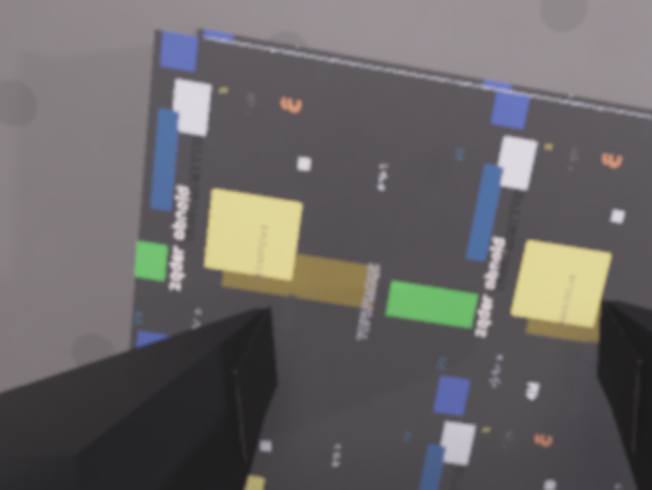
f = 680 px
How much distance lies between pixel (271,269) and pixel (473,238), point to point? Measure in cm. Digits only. 4.1
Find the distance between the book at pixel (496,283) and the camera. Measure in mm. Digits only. 135
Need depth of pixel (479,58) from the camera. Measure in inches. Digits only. 5.7
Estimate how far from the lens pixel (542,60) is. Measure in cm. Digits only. 14.4
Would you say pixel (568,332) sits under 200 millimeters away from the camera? yes
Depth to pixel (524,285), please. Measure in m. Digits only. 0.134
